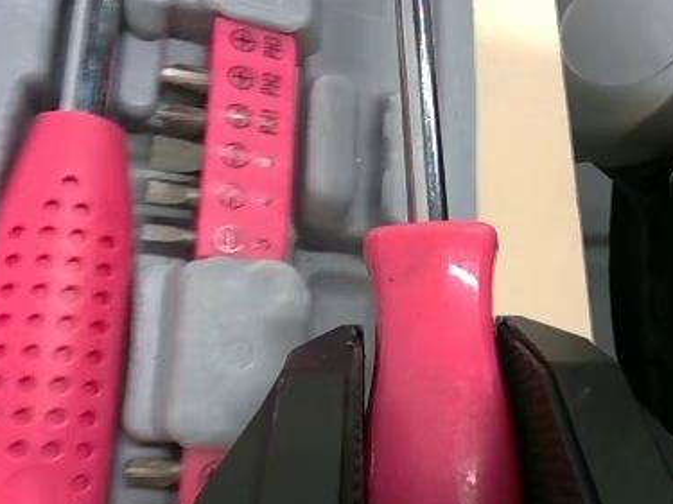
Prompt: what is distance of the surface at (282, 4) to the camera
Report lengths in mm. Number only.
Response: 135

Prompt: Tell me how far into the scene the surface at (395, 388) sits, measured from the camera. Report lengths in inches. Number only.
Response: 3.3

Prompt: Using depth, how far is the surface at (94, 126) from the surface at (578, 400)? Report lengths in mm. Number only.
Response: 87

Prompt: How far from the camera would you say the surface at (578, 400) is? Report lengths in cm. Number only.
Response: 7.1

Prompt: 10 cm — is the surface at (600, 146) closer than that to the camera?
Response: no

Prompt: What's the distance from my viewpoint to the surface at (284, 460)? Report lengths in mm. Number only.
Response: 67

